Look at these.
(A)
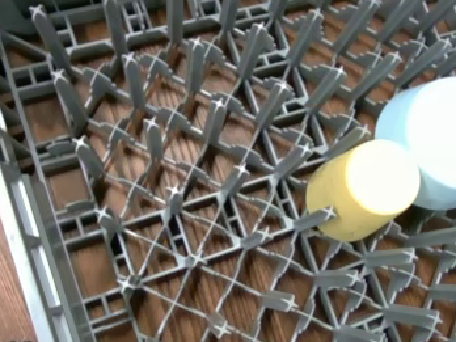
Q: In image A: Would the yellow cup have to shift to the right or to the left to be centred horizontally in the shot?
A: Left.
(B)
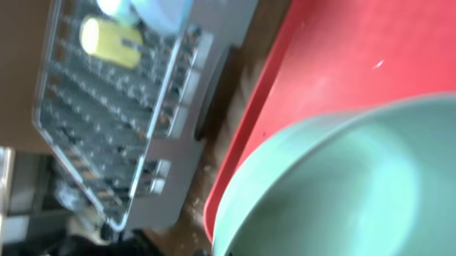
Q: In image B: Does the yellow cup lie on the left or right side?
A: Left.
